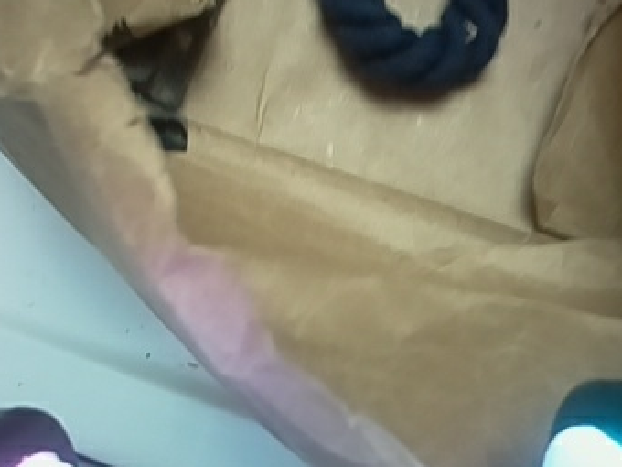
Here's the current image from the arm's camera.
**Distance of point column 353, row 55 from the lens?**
Approx. 17.5 centimeters.

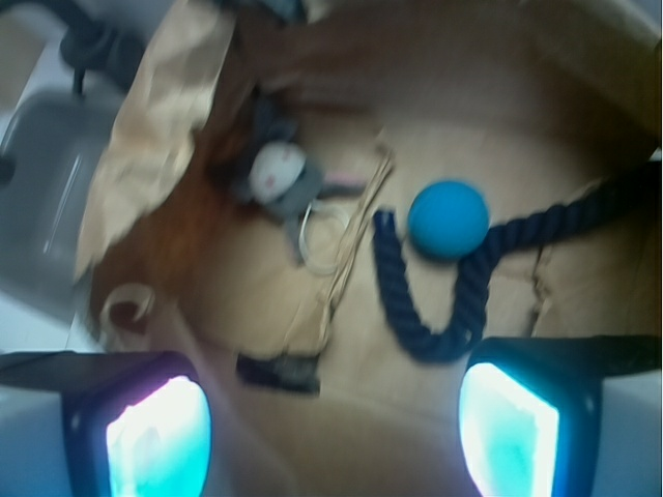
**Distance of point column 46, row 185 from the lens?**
Approx. 31.8 centimeters.

